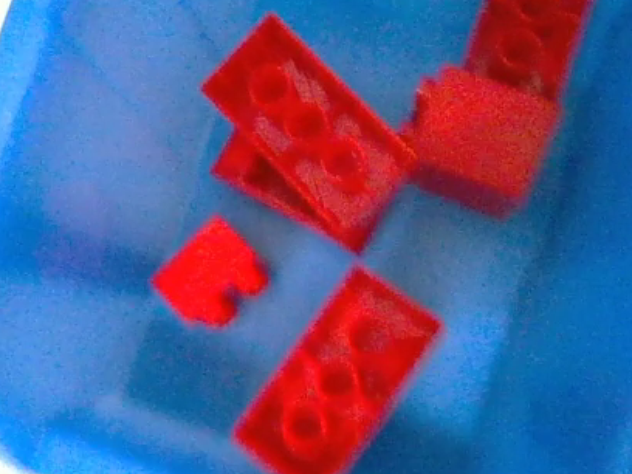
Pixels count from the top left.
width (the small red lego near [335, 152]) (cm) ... 3.1
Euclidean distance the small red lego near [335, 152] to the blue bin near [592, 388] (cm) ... 9.5
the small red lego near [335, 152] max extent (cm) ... 6.5
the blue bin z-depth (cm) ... 12.7
